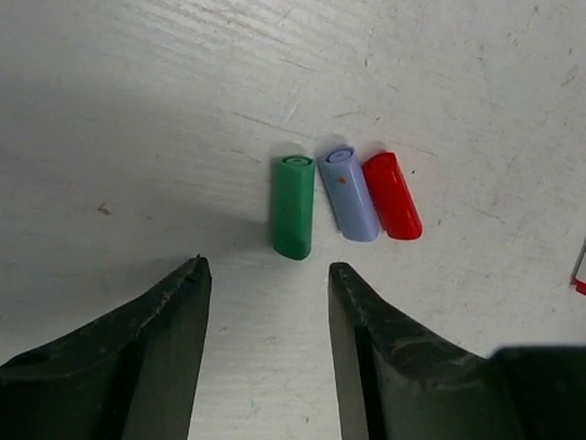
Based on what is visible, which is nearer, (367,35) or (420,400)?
(420,400)

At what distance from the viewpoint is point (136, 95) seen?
0.126 meters

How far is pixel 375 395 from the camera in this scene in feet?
0.245

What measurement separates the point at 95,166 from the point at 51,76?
25 mm

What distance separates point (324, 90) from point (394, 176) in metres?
0.036

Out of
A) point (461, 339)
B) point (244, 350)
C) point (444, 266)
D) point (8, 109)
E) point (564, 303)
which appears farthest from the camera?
point (564, 303)

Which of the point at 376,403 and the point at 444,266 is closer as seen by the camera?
the point at 376,403

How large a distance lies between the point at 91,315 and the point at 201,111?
0.069 metres

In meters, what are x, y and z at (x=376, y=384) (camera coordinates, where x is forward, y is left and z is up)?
(0.074, -0.013, -0.025)

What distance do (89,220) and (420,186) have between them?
0.111 metres

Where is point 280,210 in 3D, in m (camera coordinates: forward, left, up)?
(0.151, 0.004, 0.003)

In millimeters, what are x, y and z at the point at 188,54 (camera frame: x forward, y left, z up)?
(127, 27, 43)

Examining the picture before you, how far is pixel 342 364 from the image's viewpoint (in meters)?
0.116

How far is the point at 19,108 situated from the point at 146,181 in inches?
1.42

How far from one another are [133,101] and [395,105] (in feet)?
0.267

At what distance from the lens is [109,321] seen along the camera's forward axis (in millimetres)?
94

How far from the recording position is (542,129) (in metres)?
0.189

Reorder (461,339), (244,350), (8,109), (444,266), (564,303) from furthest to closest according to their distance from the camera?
(564,303) > (461,339) > (444,266) > (244,350) > (8,109)

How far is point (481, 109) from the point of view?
0.173 m

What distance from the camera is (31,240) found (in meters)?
0.130

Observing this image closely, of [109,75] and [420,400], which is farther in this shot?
[109,75]

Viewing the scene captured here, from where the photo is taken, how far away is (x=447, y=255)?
195mm

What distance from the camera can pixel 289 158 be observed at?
0.484ft
